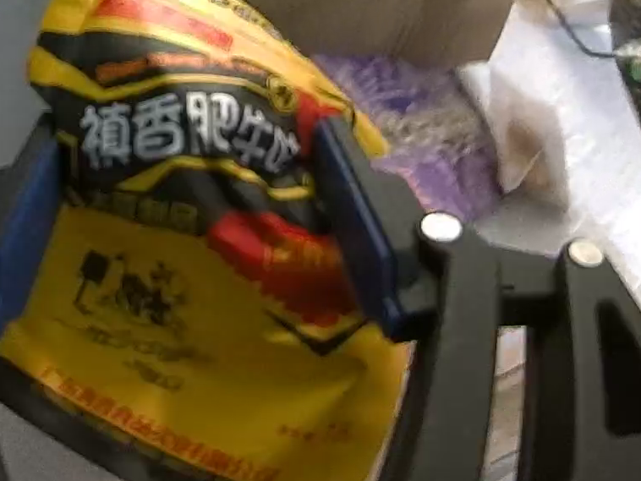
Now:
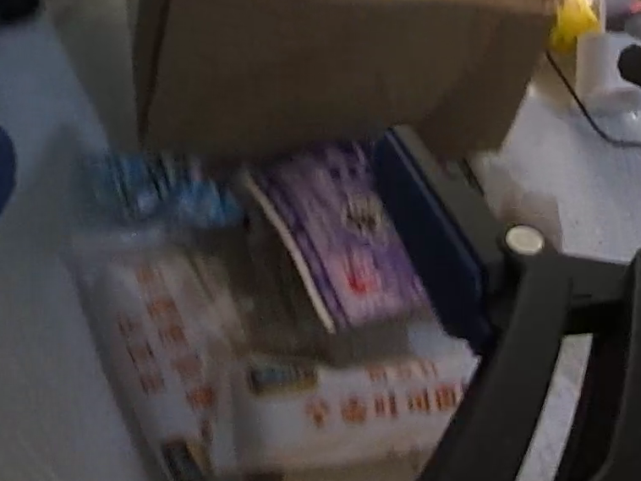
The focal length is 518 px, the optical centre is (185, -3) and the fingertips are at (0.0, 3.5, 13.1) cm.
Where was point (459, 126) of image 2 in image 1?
[452, 34]
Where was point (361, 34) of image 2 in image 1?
out of view
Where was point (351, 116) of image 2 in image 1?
[348, 19]
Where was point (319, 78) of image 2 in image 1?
out of view
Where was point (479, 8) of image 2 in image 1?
out of view
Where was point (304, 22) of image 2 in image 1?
out of view
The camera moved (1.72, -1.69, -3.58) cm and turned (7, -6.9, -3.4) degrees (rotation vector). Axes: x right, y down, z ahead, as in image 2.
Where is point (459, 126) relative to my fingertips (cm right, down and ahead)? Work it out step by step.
Same point in image 1: (452, 34)
Lens distortion: too large to triangulate
Estimated depth ≈ 29.4 cm
Right of the camera ≈ 17.8 cm
Down from the camera ≈ 8.4 cm
From the fingertips = (right, down, depth) − fingertips = (17.8, 8.4, 29.4) − (0.0, 3.5, 13.1) = (17.8, 4.9, 16.3) cm
Between the fingers? no
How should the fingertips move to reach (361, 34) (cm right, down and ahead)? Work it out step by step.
Same point in image 1: out of view, so can't triangulate
Estimated depth ≈ 25.0 cm
Right of the camera ≈ 8.9 cm
Down from the camera ≈ 1.9 cm
From the fingertips = (right, down, depth) − fingertips = (8.9, 1.9, 25.0) − (0.0, 3.5, 13.1) = (8.9, -1.6, 11.9) cm
Between the fingers? no
